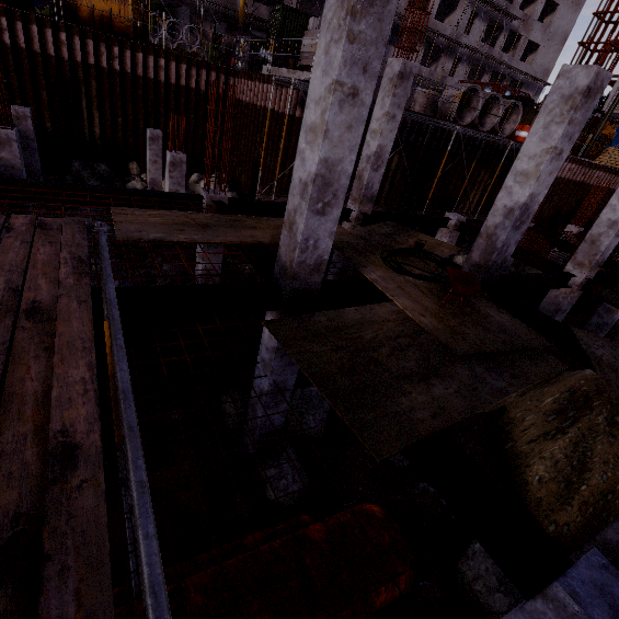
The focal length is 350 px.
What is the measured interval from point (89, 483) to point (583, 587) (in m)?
3.33

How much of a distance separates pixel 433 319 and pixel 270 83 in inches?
571

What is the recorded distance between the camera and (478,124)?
18.9 metres

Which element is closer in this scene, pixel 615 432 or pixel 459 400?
pixel 459 400

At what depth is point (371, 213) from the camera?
12.3 m

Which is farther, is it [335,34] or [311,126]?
[311,126]

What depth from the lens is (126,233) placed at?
20.3 ft

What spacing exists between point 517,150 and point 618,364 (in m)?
18.6

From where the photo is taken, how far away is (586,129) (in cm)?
2741

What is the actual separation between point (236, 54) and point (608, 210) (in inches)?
1159

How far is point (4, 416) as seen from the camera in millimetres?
1336

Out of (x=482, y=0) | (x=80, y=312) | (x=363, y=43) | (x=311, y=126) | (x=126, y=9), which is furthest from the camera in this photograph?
(x=482, y=0)

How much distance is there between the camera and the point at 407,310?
5.95m

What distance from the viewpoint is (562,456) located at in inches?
322

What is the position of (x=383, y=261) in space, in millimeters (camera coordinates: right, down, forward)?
(1618, -1023, 7751)

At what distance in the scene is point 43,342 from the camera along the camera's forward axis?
173cm

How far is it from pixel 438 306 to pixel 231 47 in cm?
3519

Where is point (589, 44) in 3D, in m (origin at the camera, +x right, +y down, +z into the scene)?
(4.83, -4.54, 6.45)

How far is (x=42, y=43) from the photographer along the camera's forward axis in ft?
49.2

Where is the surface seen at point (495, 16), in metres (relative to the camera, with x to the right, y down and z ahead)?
(21.25, -33.27, 42.54)

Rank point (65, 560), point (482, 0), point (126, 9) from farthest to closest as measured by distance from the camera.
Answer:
1. point (482, 0)
2. point (126, 9)
3. point (65, 560)

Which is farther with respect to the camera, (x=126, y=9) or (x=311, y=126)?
(x=126, y=9)

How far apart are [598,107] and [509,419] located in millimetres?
28939
